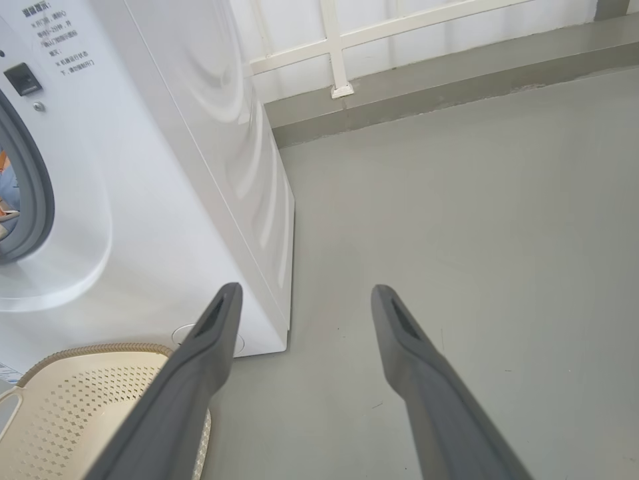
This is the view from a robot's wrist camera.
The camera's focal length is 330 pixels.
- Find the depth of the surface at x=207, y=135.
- 34.3cm
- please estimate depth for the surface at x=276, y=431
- 43.2cm
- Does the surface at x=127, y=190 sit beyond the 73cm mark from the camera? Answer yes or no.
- no
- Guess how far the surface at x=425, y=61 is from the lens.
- 104.7cm
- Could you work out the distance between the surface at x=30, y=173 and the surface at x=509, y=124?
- 94.7cm
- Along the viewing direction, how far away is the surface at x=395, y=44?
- 101.4cm
